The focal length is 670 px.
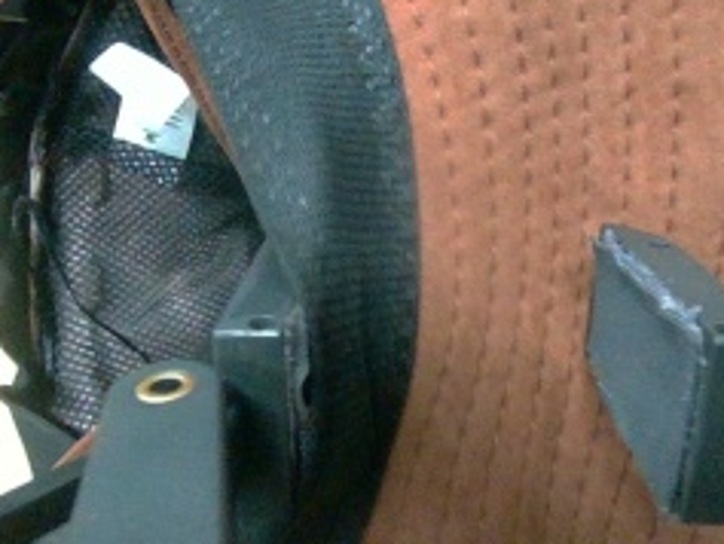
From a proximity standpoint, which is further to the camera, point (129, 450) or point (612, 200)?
point (612, 200)

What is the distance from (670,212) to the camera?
0.092 m

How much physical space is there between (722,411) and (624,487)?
33mm

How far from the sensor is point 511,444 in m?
0.107

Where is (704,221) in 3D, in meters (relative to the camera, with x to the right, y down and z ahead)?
(0.048, -0.007, 0.091)

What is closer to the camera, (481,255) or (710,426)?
(710,426)

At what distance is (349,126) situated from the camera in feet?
0.313

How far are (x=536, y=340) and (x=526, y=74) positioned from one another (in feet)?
0.129

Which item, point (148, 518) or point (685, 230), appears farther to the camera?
point (685, 230)

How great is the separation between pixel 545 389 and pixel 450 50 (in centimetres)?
5.3

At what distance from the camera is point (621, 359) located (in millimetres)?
86

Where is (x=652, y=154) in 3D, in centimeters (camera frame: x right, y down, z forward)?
(4.1, -1.7, 9.1)

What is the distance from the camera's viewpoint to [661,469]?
77 millimetres

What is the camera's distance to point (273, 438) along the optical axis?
0.078m

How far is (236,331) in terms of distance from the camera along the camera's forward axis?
0.076 metres

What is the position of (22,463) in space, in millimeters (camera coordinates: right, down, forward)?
(-165, 93, 336)

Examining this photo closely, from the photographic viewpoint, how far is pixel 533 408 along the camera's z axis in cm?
10.4

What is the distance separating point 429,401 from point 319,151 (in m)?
0.045

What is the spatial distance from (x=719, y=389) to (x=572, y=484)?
4.2 cm

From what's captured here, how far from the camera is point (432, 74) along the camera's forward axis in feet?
0.312
